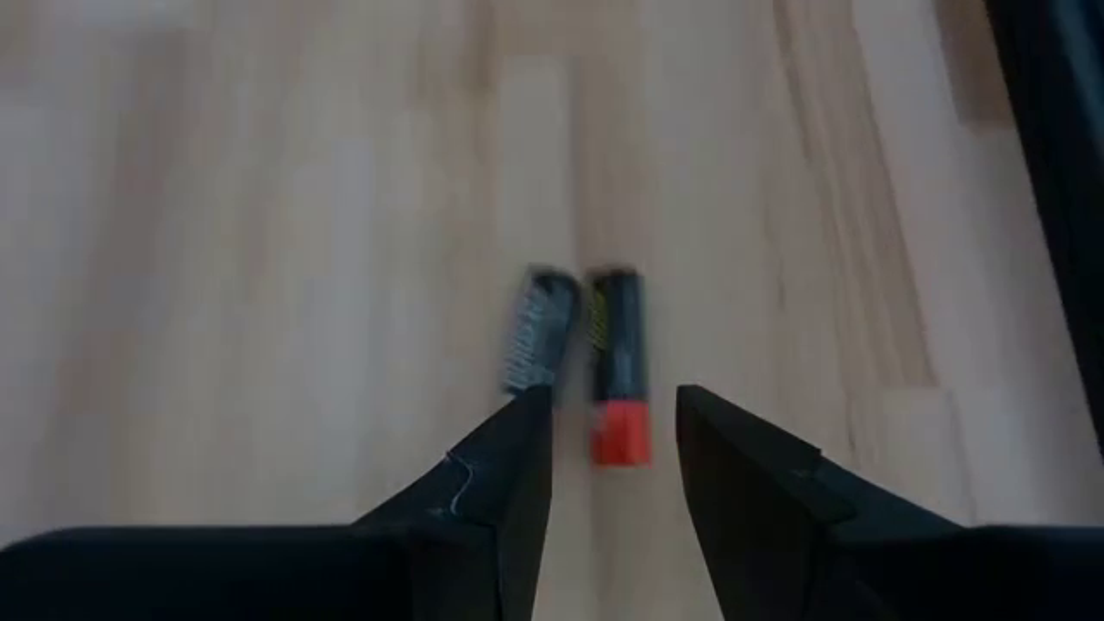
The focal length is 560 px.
The real-world length of the black-and-copper Duracell battery near <618, 433> comes to approximately 5 centimetres.
